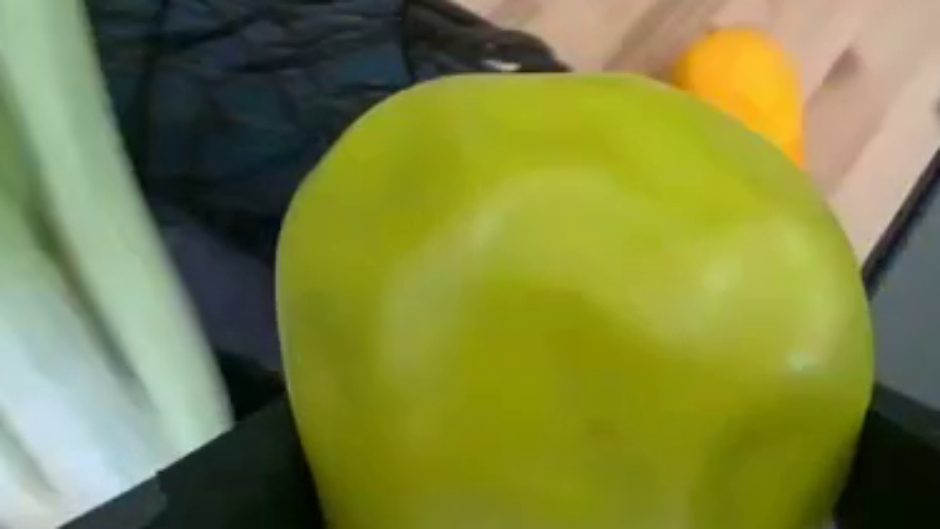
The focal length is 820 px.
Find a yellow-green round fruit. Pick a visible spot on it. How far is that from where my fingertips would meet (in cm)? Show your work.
Where the fingertips would meet: pixel (583, 411), depth ~ 11.0 cm
Yellow-green round fruit: pixel (577, 347), depth ~ 7.7 cm
Ahead = object depth - fingertip depth = 7.7 - 11.0 = -3.3 cm
Right of the fingertips ~ -0.4 cm
Down from the fingertips ~ -1.2 cm
Total distance = sqrt(ahead**2 + right**2 + down**2) = sqrt((-3.3)**2 + (-0.4)**2 + (-1.2)**2) = 3.5 cm
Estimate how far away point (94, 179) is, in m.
0.147
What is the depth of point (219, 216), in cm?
24.9
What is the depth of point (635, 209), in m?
0.079
